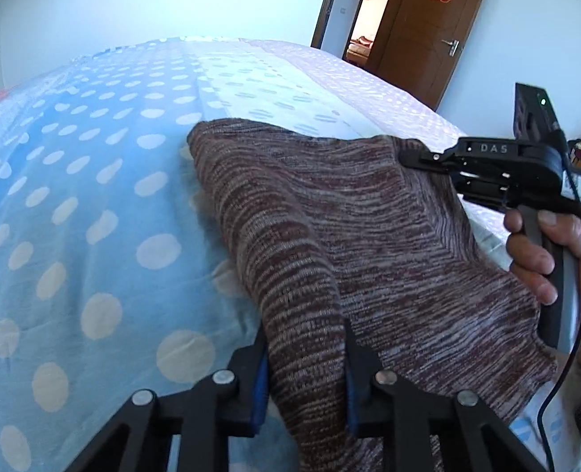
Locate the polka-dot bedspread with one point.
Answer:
(67, 229)

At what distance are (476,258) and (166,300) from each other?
23.1 cm

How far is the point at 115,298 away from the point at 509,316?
0.852 ft

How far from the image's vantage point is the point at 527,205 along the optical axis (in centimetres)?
13.5

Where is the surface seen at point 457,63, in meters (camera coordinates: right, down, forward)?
(1.297, -1.424, 1.547)

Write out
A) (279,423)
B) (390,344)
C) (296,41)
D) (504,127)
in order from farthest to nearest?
(296,41) > (504,127) > (390,344) > (279,423)

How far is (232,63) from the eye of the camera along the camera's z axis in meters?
0.509

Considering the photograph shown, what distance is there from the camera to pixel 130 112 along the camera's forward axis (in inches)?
11.43

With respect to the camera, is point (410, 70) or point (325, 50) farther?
point (325, 50)

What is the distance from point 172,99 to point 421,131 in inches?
16.04

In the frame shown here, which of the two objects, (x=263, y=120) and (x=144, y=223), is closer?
(x=144, y=223)

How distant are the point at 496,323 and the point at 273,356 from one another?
158mm

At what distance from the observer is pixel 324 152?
225 millimetres

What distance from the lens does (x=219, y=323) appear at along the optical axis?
13.7cm

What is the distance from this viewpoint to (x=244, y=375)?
0.078 meters

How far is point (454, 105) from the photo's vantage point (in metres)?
1.723

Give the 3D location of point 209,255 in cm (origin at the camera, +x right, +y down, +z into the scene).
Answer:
(-5.1, 1.1, 16.4)

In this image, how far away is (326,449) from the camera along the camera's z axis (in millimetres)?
76
